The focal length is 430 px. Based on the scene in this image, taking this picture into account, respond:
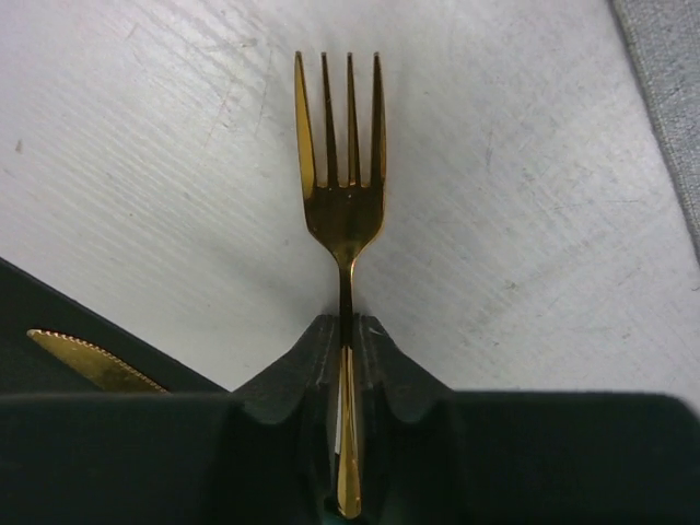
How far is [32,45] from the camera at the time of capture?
4.30 inches

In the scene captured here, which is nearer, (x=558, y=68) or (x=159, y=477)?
(x=159, y=477)

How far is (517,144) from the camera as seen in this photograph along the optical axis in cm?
11.7

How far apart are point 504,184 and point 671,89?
0.149 ft

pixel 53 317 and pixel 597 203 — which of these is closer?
pixel 597 203

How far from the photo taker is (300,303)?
0.489 feet

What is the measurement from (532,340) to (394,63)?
10.5cm

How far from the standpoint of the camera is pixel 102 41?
0.354 ft

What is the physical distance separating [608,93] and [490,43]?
34 mm

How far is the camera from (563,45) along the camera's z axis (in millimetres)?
104

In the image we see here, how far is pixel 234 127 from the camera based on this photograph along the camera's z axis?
0.388ft

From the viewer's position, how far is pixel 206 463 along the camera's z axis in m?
0.03

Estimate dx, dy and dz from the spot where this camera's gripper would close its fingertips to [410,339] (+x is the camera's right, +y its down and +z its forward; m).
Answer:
(0.026, 0.009, 0.006)

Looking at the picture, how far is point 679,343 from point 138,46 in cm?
19.5

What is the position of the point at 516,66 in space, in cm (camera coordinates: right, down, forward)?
(4.2, -4.9, 10.7)

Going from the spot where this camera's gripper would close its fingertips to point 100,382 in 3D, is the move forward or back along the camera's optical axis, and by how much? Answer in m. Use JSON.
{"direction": "forward", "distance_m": 0.024}

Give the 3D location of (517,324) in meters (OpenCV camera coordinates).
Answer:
(0.059, 0.022, 0.149)

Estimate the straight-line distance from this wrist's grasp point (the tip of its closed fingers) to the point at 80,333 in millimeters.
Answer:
100

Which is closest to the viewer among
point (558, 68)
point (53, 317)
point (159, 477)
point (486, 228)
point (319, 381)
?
point (159, 477)

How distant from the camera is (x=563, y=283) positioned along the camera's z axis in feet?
0.46

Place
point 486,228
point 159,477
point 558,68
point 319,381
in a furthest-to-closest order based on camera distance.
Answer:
point 486,228 > point 558,68 > point 319,381 > point 159,477

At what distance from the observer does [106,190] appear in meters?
0.13

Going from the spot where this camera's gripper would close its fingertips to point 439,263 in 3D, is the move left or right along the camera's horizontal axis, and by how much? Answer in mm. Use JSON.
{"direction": "right", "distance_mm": 32}

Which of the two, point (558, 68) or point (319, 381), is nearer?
point (319, 381)

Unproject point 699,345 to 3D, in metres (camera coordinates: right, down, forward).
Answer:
(0.124, 0.030, 0.150)

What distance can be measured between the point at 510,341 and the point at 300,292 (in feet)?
0.25

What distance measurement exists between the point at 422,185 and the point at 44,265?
0.13 m
